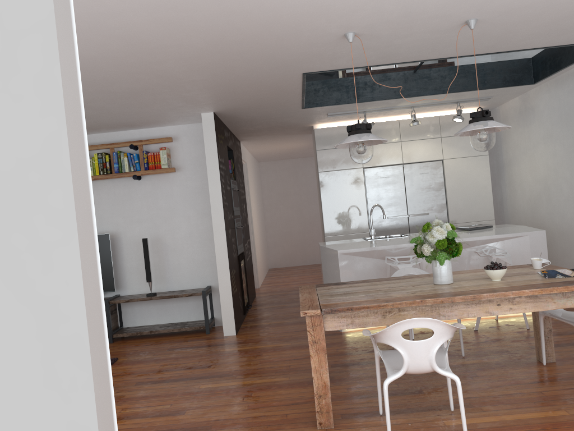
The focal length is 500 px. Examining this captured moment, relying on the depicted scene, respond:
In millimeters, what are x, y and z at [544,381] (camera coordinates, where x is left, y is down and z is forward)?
(-1762, 1135, 3407)

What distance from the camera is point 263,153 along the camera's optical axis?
997cm

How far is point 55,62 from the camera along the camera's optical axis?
111 centimetres

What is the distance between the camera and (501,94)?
20.3 feet

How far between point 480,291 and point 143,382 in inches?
113

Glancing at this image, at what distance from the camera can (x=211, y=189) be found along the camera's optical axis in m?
5.56

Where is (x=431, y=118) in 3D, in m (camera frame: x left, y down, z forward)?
(-2.04, -1.36, 6.99)

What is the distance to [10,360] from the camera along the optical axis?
3.69 feet

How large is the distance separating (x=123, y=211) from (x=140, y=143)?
87 cm

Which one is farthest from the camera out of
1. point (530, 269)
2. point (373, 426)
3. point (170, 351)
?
point (170, 351)

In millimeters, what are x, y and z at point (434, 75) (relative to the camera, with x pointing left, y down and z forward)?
(-1713, -1622, 5766)

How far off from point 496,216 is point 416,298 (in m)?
5.18

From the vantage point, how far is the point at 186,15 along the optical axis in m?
2.84

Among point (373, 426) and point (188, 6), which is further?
point (373, 426)

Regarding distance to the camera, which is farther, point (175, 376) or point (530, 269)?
point (175, 376)

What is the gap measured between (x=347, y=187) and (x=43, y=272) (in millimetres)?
6099

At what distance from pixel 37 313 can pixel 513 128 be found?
267 inches

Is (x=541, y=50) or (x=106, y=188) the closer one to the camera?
(x=541, y=50)

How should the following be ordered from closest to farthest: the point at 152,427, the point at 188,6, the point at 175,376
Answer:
the point at 188,6
the point at 152,427
the point at 175,376

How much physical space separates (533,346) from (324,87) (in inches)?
136

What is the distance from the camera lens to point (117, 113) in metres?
5.15

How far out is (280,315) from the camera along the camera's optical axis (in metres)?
6.38

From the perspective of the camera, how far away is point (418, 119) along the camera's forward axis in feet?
22.9
